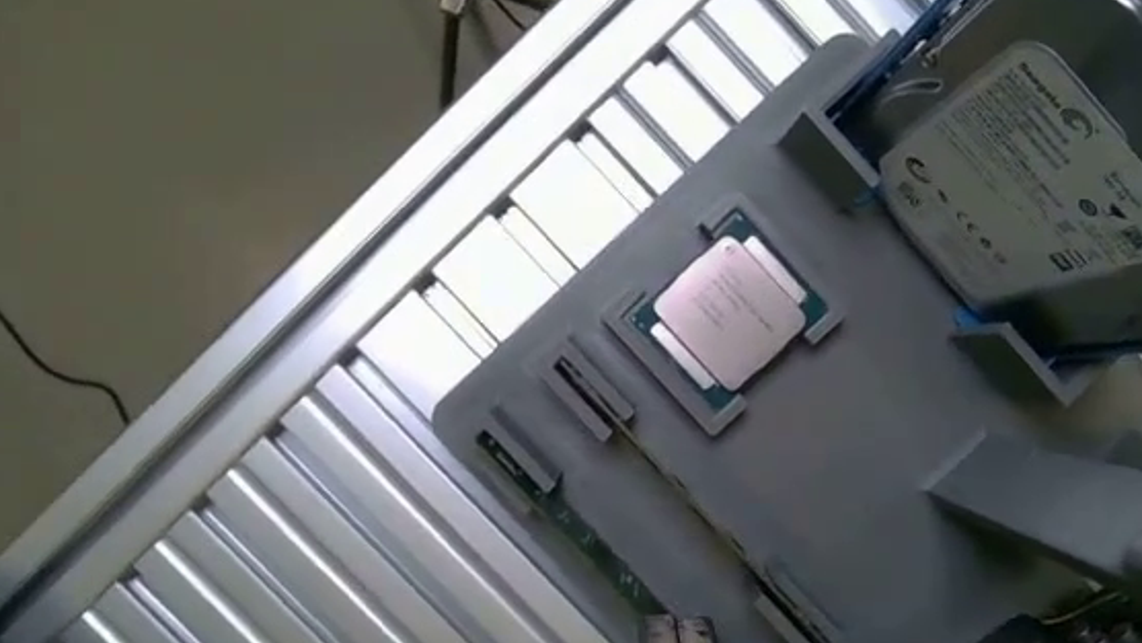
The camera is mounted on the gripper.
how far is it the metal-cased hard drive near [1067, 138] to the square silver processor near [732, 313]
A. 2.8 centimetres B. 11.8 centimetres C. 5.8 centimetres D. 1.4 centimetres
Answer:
B
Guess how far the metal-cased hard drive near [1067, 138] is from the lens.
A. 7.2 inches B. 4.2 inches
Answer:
A
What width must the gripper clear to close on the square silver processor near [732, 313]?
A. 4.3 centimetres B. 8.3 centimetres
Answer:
A
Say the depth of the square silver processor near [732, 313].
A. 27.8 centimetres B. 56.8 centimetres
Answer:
A
